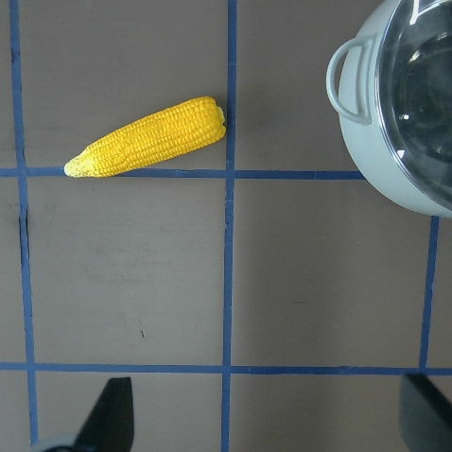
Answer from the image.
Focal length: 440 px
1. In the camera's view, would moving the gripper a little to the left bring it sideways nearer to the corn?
yes
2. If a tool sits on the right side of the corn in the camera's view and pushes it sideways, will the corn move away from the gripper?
yes
